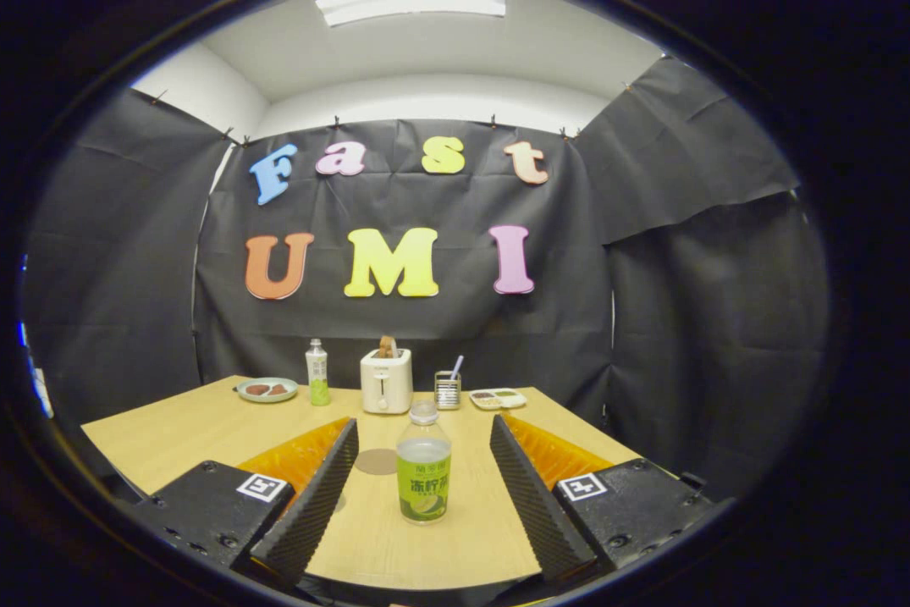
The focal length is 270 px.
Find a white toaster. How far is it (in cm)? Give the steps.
Position in the image: (387, 381)
Edge pixels: (361, 382), (412, 380)
Apparent span = √((412 - 361)² + (382 - 380)²) = 51 px
Physical span ≈ 12.1 cm
Distance = focal length · physical span / apparent span = 270 · 12.1 / 51 = 64.1 cm
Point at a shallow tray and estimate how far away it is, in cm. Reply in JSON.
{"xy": [498, 398], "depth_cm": 69.0}
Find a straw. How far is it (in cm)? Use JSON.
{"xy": [456, 368], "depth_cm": 73.1}
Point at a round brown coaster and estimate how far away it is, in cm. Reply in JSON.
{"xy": [376, 460], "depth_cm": 38.1}
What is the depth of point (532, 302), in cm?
92.3
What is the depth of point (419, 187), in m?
0.947
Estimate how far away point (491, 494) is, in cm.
28.0
